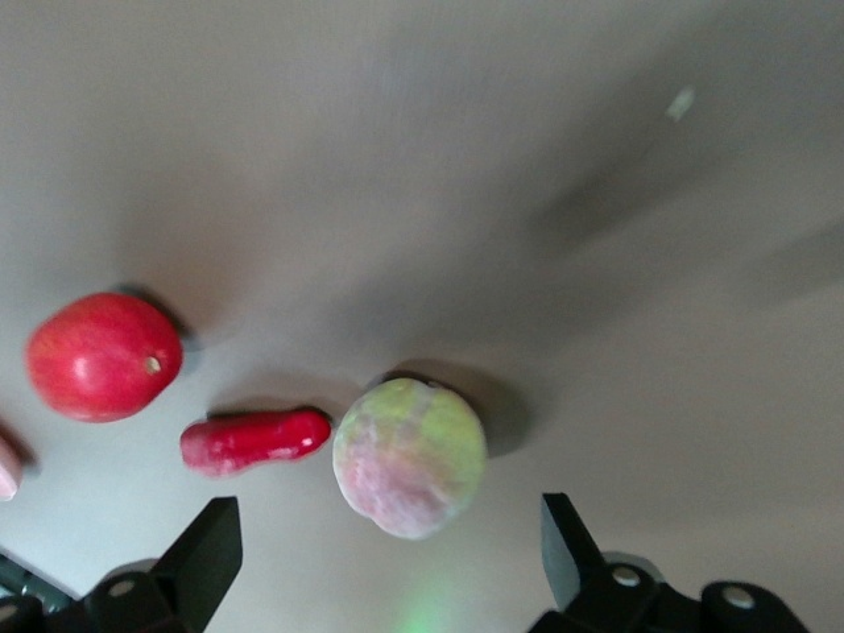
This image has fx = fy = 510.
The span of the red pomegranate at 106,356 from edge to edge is 7.5cm.
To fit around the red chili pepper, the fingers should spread 3.3cm.
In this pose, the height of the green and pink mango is 6.2cm.
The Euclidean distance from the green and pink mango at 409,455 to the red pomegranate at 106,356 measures 16.8cm.
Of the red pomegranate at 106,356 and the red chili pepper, the red pomegranate is taller.
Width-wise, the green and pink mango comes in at 7.5cm.
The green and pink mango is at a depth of 24.0cm.
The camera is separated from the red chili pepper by 32.1cm.
